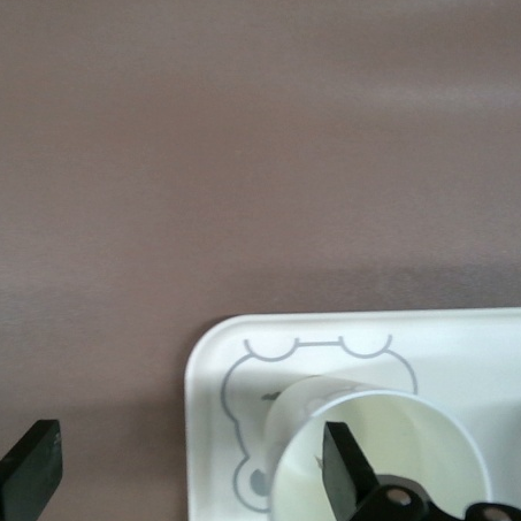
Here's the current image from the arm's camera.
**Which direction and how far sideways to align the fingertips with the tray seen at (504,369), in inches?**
right by 6.4 in

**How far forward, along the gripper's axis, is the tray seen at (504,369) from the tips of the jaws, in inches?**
approx. 2.9 in

